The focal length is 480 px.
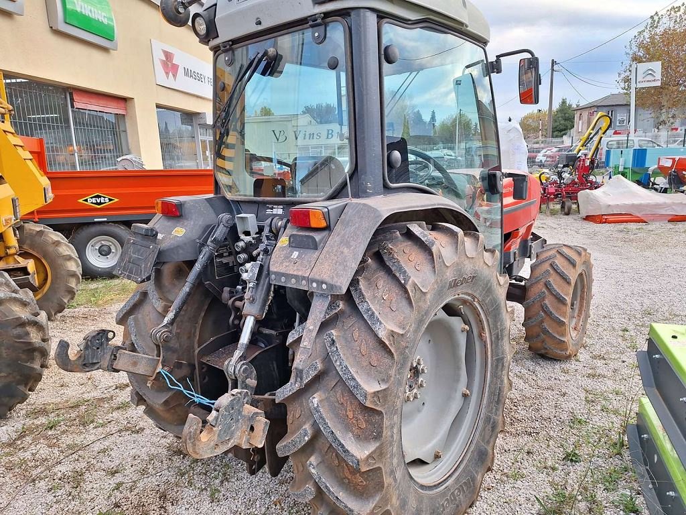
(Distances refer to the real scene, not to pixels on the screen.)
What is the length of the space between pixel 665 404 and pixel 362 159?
5.70 feet

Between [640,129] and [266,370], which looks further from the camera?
[640,129]

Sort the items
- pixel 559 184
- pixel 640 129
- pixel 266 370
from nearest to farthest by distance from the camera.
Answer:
pixel 266 370
pixel 559 184
pixel 640 129

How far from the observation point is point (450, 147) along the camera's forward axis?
2729mm

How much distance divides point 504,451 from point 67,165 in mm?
10478

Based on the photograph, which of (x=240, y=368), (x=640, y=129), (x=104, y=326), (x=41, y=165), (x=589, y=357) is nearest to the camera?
(x=240, y=368)

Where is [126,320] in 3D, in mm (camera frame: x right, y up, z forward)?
(-1201, -347, 2654)

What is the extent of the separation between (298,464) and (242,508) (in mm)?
819

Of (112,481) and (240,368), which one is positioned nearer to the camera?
(240,368)

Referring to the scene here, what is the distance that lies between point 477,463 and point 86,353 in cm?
193

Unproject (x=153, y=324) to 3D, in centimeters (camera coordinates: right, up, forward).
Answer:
(-100, -35, 253)

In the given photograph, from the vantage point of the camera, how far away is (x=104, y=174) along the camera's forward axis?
6.96m

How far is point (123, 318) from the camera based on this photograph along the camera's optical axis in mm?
2643

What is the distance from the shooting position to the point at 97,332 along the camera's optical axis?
228 cm

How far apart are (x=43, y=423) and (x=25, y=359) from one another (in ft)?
1.48

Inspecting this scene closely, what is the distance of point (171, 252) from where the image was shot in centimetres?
243

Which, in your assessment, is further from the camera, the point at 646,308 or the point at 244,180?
the point at 646,308

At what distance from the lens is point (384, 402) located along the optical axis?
168cm

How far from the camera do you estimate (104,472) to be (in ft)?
8.76

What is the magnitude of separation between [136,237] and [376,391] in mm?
1556

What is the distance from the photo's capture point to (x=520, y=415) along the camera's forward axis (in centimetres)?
310

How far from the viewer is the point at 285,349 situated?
2359 millimetres

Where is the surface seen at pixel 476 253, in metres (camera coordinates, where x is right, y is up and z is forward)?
(0.61, 0.02, 2.18)
